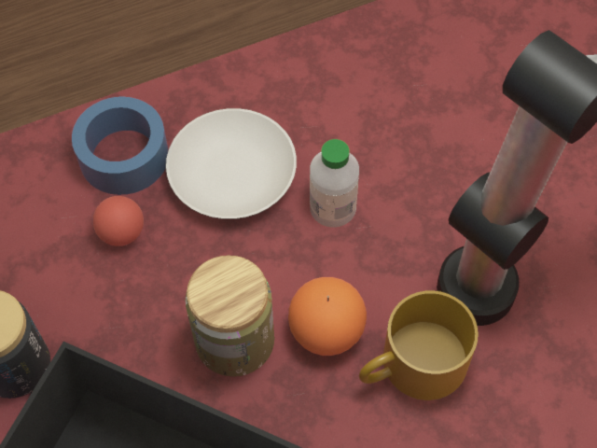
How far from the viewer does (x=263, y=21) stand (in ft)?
7.36

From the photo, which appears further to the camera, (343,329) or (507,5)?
(507,5)

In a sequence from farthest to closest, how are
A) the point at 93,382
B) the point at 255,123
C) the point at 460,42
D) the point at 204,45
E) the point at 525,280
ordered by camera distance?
1. the point at 204,45
2. the point at 460,42
3. the point at 255,123
4. the point at 525,280
5. the point at 93,382

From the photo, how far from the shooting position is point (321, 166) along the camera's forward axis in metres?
1.13

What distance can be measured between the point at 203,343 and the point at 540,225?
354 millimetres

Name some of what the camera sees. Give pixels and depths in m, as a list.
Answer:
- bowl (230, 163): 1.251 m
- bottle (334, 185): 1.136 m

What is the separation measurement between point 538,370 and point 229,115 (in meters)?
0.47

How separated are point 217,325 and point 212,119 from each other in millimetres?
331

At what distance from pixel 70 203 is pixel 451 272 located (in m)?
0.45

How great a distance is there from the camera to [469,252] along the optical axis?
106.5cm

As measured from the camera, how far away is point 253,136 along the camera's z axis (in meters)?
1.26

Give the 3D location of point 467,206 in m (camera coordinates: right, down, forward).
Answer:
(0.163, -0.017, 1.010)

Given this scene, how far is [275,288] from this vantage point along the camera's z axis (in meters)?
1.17

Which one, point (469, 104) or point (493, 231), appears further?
point (469, 104)

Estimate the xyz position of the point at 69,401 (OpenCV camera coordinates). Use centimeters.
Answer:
(-23.5, 18.3, 107.7)

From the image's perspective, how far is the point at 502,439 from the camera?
108.7 centimetres

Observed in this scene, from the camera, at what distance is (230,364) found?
3.565ft

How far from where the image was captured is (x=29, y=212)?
4.018 ft
